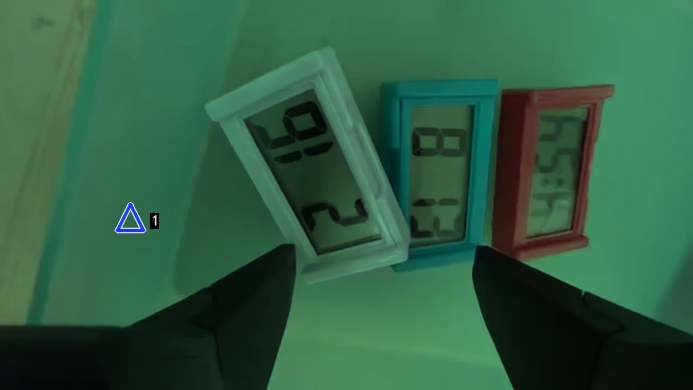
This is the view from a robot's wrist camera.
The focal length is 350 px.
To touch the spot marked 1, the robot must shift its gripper 3.0 in to the left, 0.5 in up and 0.0 in forward.
